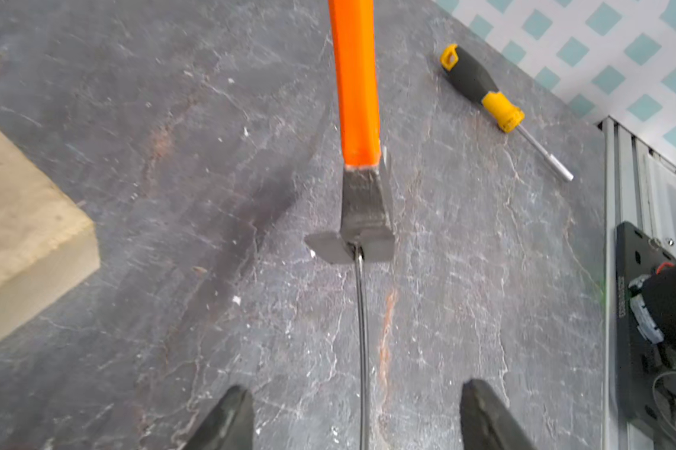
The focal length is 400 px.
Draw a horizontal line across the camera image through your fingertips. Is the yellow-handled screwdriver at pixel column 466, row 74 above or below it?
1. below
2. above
2. above
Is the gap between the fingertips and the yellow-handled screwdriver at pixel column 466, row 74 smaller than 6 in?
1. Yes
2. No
2. No
